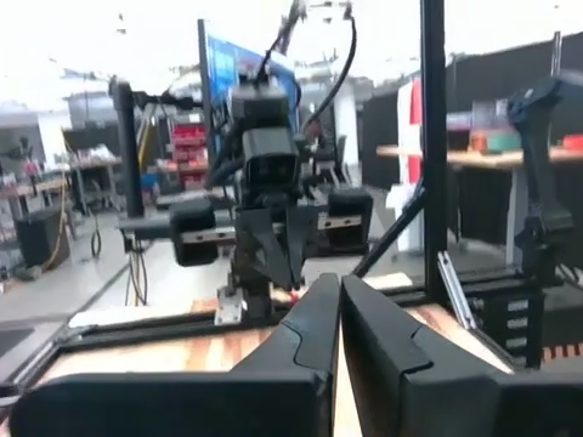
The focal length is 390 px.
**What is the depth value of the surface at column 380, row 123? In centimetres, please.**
463.8 cm.

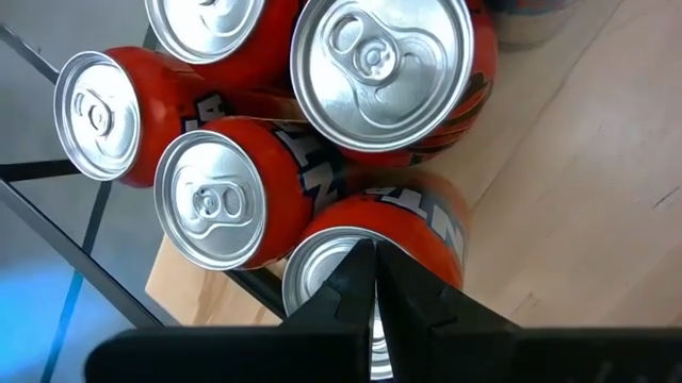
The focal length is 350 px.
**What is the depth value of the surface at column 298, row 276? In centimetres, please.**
12.4 cm.

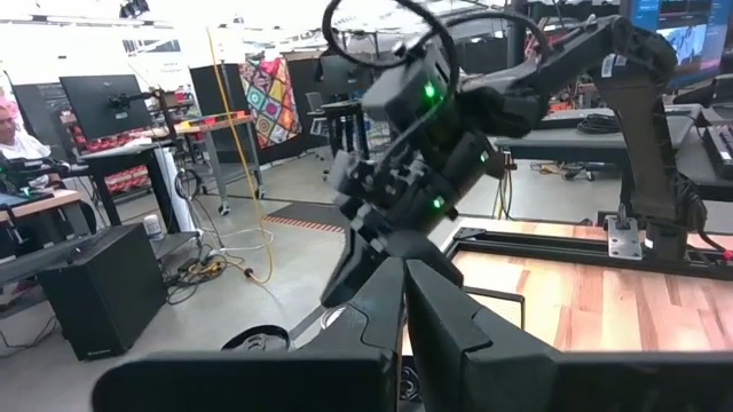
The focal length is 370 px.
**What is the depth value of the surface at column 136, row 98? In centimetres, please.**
291.3 cm.

